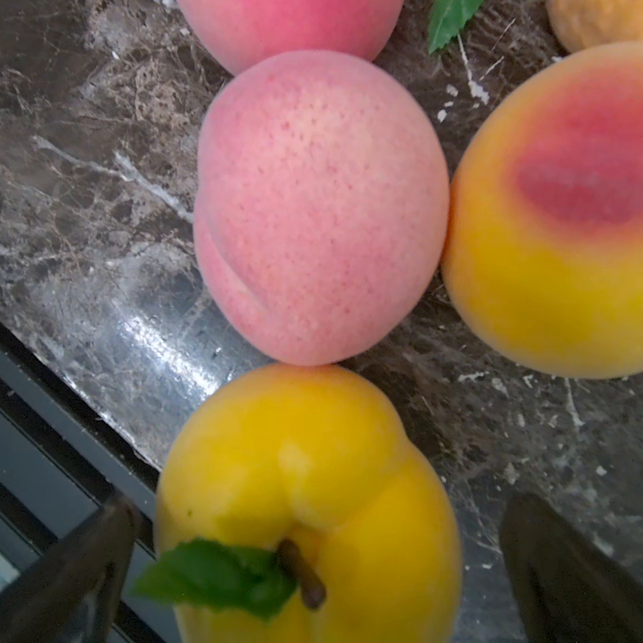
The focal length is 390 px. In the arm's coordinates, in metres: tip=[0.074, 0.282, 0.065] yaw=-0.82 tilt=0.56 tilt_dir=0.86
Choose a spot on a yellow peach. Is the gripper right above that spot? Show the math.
Yellow peach: at (296, 449)
Where the gripper would land: (324, 515)
Offset right in the picture: about -0.006 m
Offset up in the picture: about 0.017 m
Picture right, in the arm's axes = (cos(yaw), sin(yaw)) = (cos(-0.82), sin(-0.82)) = (0.682, -0.731)
Picture up, in the arm's axes = (-sin(yaw), cos(yaw)) = (0.731, 0.682)
Move = offset right * picture right + offset up * picture up = -0.006 * (0.682, -0.731) + 0.017 * (0.731, 0.682) = (0.008, 0.016) m
New position = tip + move = (0.074, 0.282) + (0.008, 0.016) = (0.082, 0.298) m
Distance to move = sqrt(0.008^2 + 0.016^2) = 0.018 m
Lined up (within 0.02 m)? 0.018 < 0.02, so yes
